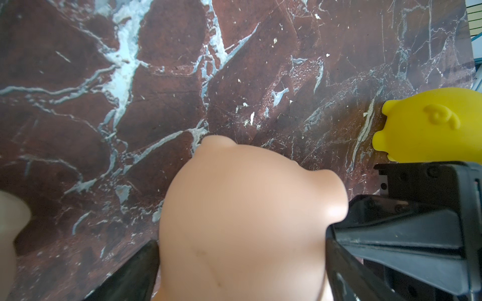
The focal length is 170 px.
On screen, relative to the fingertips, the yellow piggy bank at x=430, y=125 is higher.
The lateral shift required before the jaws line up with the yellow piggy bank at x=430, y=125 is 8.4 inches to the right.
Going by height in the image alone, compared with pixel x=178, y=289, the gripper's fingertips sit higher.
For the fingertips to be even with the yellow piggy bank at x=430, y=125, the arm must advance 4.7 inches.
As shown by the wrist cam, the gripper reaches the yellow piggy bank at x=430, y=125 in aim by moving up.
